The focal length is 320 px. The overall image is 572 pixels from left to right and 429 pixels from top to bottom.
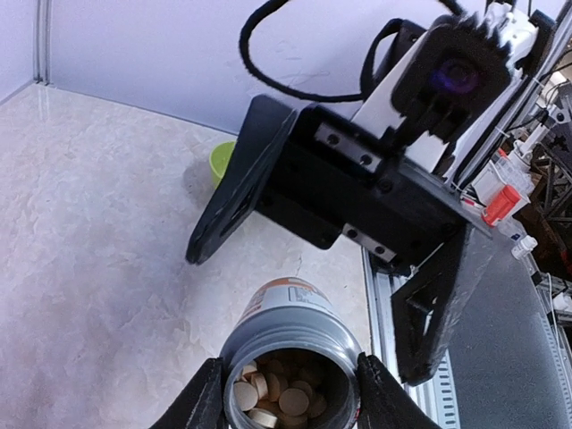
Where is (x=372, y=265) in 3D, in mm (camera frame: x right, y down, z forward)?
(125, 74, 447)

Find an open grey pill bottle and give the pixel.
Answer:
(290, 353)

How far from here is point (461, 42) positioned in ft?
0.282

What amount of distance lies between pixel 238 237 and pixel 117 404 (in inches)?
9.76

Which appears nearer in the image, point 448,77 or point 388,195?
point 448,77

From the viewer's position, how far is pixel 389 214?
15.1cm

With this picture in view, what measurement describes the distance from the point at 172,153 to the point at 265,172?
14.88 inches

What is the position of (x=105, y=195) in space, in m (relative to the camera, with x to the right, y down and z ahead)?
(-0.239, -0.026, 0.370)

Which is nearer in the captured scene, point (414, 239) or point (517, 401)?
point (414, 239)

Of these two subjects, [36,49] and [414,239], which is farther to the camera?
[36,49]

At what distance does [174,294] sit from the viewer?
1.044ft

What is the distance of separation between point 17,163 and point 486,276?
0.841m

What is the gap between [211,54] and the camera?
0.533 metres

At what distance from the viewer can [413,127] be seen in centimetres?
13.7

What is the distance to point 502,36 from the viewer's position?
85mm

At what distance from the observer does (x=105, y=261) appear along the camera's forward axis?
1.018 feet

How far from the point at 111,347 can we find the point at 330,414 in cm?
25.4

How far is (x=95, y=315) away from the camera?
0.872 feet
